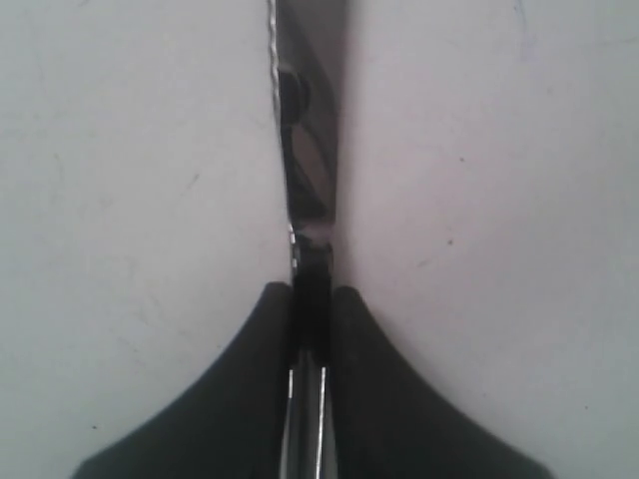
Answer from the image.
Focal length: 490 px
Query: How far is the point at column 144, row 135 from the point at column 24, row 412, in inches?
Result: Around 2.9 inches, point to point.
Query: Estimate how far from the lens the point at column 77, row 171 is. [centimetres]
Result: The camera is 11.0 centimetres from the point at column 77, row 171.
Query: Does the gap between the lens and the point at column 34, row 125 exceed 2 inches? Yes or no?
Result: Yes
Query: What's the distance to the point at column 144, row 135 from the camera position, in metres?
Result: About 0.110 metres.
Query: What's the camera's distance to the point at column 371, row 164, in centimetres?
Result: That's 11.5 centimetres.
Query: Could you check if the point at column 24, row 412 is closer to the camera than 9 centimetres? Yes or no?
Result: No
